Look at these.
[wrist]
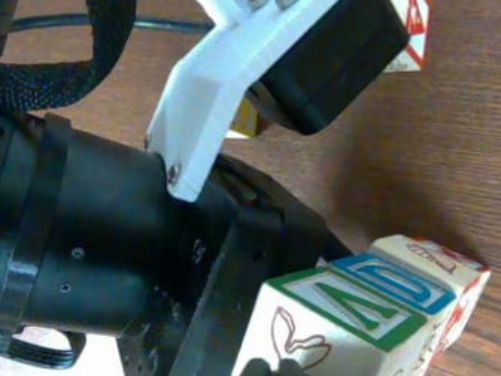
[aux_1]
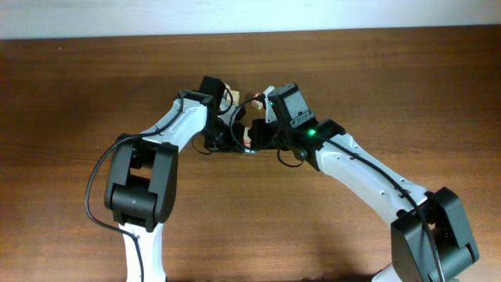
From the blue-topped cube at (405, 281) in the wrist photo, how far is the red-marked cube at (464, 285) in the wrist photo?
roughly 0.9 inches
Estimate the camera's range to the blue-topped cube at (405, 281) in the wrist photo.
roughly 5.2 inches
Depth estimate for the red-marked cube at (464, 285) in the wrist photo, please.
roughly 5.5 inches
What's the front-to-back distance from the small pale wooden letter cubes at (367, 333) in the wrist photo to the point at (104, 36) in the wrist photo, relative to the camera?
roughly 0.9 inches
